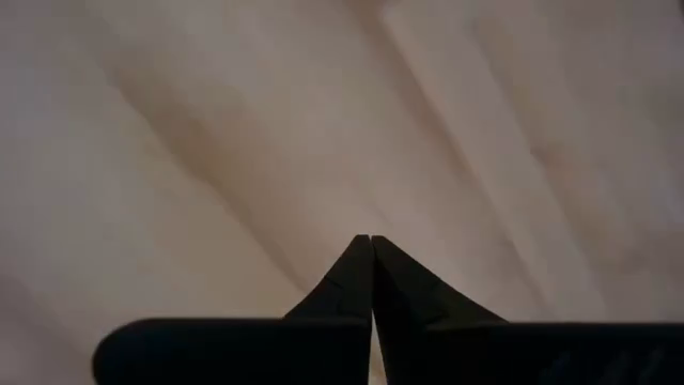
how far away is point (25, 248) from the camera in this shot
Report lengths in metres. 0.183 metres.
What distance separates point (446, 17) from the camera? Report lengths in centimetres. 21.0 centimetres.
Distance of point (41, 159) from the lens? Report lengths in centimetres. 17.7 centimetres.
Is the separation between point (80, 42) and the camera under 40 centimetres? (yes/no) Yes.
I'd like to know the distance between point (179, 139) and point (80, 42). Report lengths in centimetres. 6.4 centimetres.
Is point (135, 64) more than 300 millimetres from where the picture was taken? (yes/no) No.
